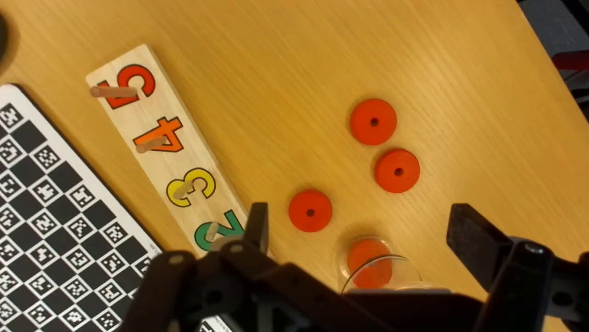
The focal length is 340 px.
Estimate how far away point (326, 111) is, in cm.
27.1
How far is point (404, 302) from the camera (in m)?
0.093
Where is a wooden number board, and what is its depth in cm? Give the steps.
Location: (184, 152)
Edges: (114, 60), (226, 236)
Size in pixels = √((226 - 114)² + (236 - 60)²) = 209 px
Physical size ≈ 16.1 cm
Depth = focal length · physical size / size in pixels = 340 · 16.1 / 209 = 26.2 cm
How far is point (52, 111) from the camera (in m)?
0.264
